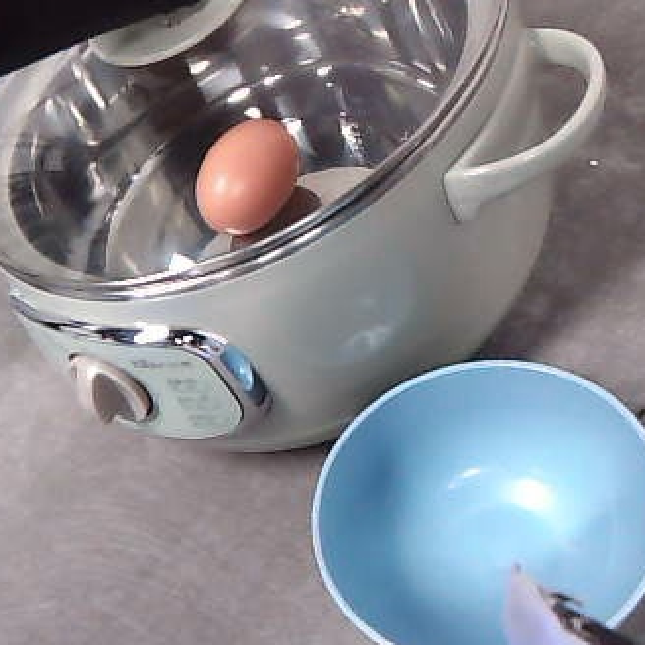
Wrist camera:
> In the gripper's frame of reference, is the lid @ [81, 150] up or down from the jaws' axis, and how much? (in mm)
up 45 millimeters
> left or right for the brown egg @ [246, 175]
right
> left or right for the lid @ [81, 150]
left
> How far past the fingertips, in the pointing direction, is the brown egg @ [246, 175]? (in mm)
301 millimeters
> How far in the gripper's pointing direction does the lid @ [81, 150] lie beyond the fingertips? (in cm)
36.1 centimeters
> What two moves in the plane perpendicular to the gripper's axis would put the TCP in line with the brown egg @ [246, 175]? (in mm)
right 16 millimeters and up 38 millimeters
